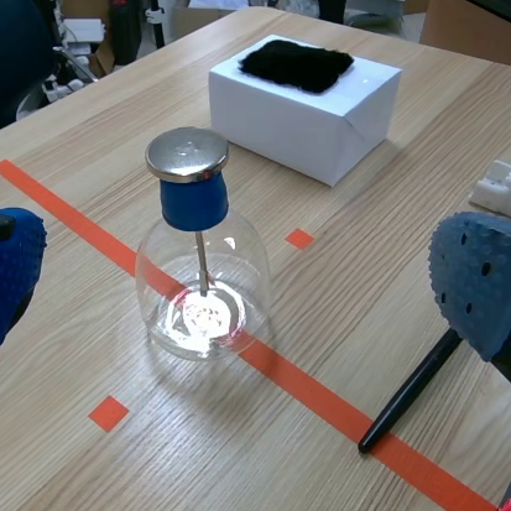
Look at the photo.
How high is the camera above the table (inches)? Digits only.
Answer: 12.2
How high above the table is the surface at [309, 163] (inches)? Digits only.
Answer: 0.7
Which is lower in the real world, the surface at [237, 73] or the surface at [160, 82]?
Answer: surface at [160, 82]
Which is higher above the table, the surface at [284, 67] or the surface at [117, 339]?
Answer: surface at [284, 67]
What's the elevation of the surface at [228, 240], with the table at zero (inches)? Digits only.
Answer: 3.8
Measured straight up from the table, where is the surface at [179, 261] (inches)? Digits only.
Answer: 3.6
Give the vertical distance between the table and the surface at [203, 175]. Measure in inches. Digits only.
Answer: 6.0
